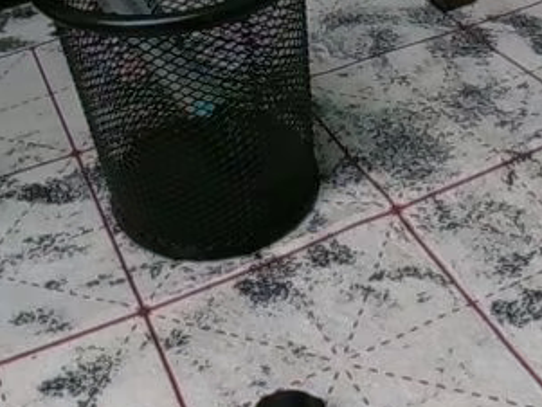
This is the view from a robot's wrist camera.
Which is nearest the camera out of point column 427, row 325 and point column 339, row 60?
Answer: It's point column 427, row 325.
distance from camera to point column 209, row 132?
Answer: Looks like 22.7 cm.
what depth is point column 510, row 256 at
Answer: 24.8 cm, roughly.
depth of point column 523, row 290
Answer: I'd estimate 23.6 cm.
